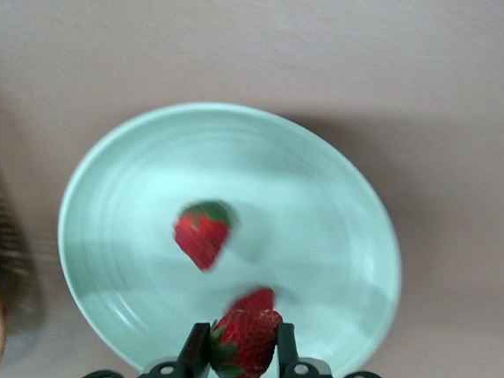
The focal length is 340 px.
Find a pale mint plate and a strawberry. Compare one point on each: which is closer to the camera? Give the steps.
Pale mint plate: at (312, 237), depth ≈ 20.2 cm
Strawberry: at (203, 225), depth ≈ 17.9 cm
Comparison: 17.9 < 20.2
Closer to the camera: strawberry
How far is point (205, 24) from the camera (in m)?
0.169
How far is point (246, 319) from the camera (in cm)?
15.3
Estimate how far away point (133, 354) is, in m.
0.234
